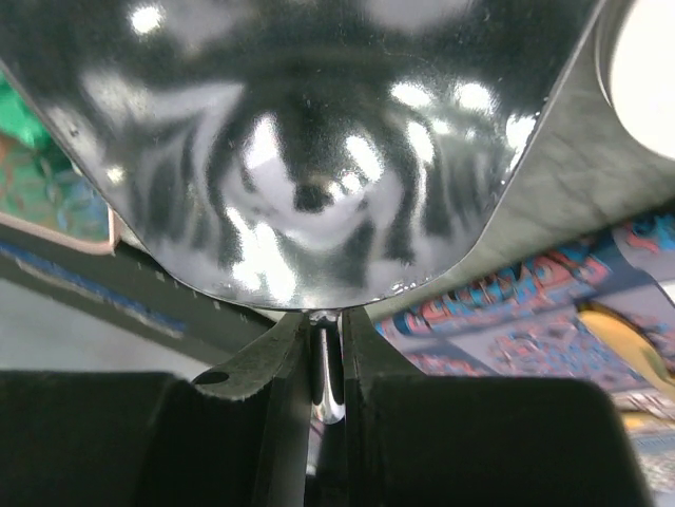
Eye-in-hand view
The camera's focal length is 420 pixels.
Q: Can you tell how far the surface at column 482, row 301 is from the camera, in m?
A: 0.201 m.
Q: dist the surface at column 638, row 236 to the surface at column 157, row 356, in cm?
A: 38.1 cm.
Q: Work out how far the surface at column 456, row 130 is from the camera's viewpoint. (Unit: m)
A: 0.069 m.
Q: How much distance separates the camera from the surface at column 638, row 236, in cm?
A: 15.1 cm.
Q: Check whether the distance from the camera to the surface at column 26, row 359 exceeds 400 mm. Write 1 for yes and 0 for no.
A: 1
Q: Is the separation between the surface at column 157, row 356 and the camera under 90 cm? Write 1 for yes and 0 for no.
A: 1
